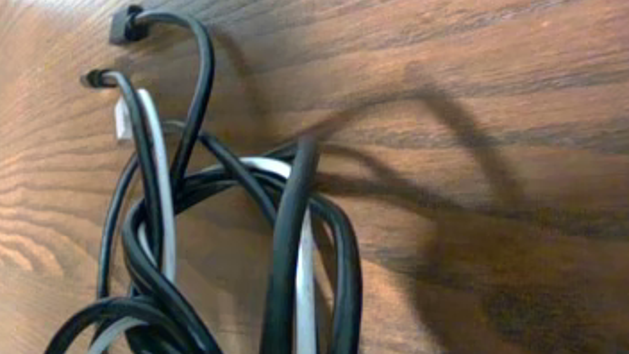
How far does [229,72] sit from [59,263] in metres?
0.17

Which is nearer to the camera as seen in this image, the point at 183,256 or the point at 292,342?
the point at 292,342

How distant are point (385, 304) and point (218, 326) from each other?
6.7cm

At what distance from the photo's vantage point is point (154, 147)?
0.507 ft

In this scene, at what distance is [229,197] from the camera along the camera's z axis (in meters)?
0.18

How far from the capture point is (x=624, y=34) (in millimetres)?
99

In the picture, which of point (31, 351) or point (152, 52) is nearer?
point (152, 52)

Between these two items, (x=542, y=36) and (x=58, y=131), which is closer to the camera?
(x=542, y=36)

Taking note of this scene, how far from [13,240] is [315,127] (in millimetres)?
313

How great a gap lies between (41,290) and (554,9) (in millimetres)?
300

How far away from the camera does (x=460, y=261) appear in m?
0.12

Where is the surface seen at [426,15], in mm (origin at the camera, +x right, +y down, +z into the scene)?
(23, -34, 131)

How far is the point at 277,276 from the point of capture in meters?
0.10

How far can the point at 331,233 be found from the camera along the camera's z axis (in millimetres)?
125

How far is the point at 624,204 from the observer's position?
95mm

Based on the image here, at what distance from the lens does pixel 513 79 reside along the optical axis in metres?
0.11

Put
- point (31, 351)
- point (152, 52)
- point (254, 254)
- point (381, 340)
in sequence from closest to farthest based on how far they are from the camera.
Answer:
1. point (381, 340)
2. point (254, 254)
3. point (152, 52)
4. point (31, 351)

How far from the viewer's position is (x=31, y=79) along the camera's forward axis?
39.5 cm

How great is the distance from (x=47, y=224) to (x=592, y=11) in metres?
0.30

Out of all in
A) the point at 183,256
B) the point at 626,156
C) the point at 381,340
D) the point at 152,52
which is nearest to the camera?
the point at 626,156

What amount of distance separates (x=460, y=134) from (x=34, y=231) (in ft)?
0.98

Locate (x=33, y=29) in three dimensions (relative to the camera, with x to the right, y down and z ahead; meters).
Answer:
(-0.207, -0.109, 0.409)

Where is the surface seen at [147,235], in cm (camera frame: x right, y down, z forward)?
(-4.4, 1.5, 14.7)
